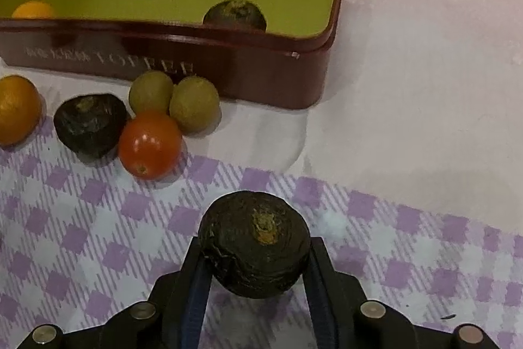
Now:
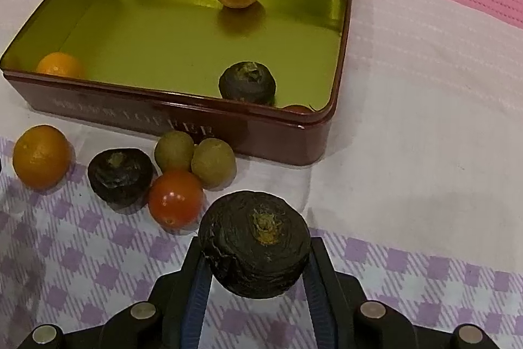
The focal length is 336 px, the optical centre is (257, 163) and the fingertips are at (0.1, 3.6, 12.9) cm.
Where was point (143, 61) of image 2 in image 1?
[124, 7]
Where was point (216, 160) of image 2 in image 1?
[197, 100]
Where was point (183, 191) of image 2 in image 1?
[159, 135]
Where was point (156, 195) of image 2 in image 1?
[127, 139]
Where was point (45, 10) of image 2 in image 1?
out of view
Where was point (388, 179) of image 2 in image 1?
[394, 127]
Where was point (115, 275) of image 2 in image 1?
[83, 237]
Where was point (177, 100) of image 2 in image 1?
[154, 30]
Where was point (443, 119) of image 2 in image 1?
[452, 69]
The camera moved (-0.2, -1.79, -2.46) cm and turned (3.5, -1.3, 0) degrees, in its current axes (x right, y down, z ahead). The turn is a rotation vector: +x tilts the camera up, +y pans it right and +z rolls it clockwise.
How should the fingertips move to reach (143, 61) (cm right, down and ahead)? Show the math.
Match in image 1: (124, 7)
Lens distortion: too large to triangulate
Depth by eye ≈ 23.4 cm
Right of the camera ≈ -8.5 cm
Down from the camera ≈ -7.7 cm
Offset = (right, down, depth) - fingertips = (-8.5, -7.7, 23.4) - (0.1, 3.6, 12.9) = (-8.6, -11.3, 10.5) cm
Would the fingertips close on that exact spot? no
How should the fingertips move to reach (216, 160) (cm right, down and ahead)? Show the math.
Match in image 1: (197, 100)
Lens distortion: small
Corrected for the turn = (197, 100) rotated by (-3.5, 1.3, 0) degrees = (205, 121)
Disparity in y = 121 - 160 = -39 px
Pixels from centre = 121 - 163 = -42 px
Depth = (focal length * move down - pixels from centre * move ahead) / disparity = (336 * (-1.79) - (-42) * (-2.46)) / (-39) = (-601.44 - 103.32) / (-39) = -704.76 / (-39) = 18.1 cm
Right of the camera = (x - centre x) * depth / focal length = (216 - 257) * 18.1 / 336 = -2.2 cm
Down from the camera = (y - centre y) * depth / focal length = (160 - 163) * 18.1 / 336 = -0.2 cm
Offset = (right, down, depth) - fingertips = (-2.2, -0.2, 18.1) - (0.1, 3.6, 12.9) = (-2.3, -3.8, 5.2) cm
Would the fingertips close on that exact spot? no
